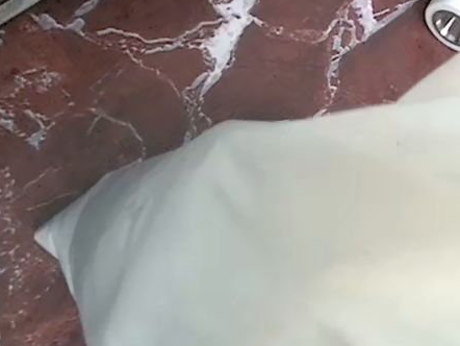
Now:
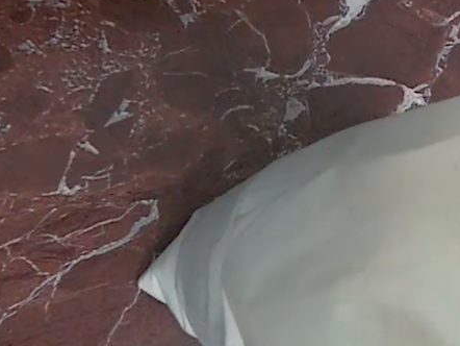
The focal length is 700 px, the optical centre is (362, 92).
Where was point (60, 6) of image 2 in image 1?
out of view
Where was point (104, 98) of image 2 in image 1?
out of view
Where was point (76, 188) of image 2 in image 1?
out of view
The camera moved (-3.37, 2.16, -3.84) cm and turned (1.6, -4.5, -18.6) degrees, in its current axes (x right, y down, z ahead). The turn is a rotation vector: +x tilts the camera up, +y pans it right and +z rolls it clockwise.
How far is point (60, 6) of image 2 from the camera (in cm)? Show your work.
Same point in image 1: out of view, so can't triangulate
Depth by eye ~ 36.7 cm
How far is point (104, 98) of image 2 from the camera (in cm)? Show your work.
Same point in image 1: out of view, so can't triangulate
Depth by eye ~ 36.6 cm
